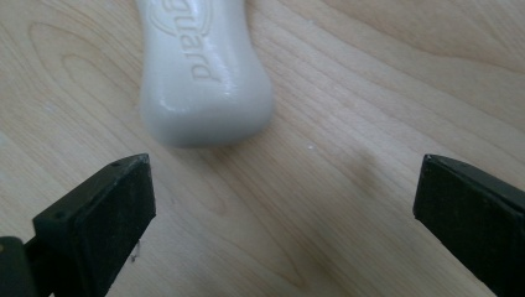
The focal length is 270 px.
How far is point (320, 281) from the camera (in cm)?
11.9
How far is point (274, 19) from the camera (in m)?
0.118
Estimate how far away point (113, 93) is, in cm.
12.3
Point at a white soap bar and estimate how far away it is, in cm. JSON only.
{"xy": [207, 98], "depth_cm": 9.1}
